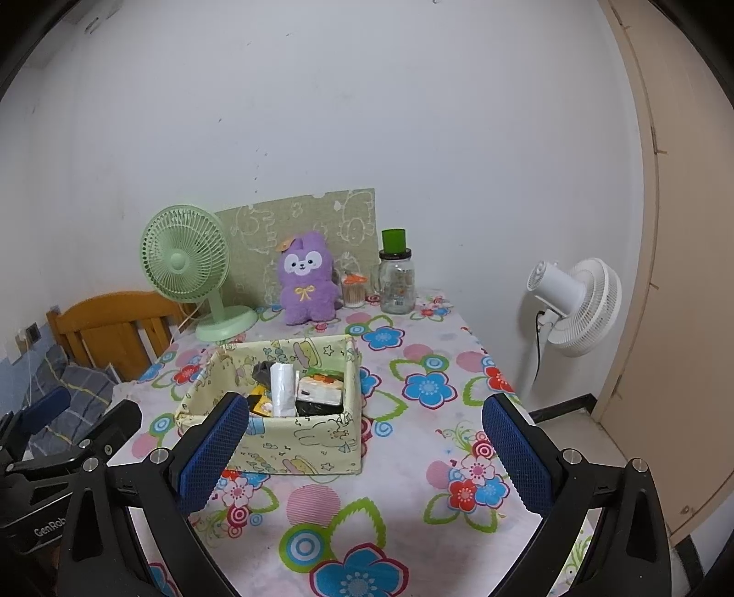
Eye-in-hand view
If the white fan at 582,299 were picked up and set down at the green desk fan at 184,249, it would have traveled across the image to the left.
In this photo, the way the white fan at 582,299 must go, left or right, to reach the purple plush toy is left.
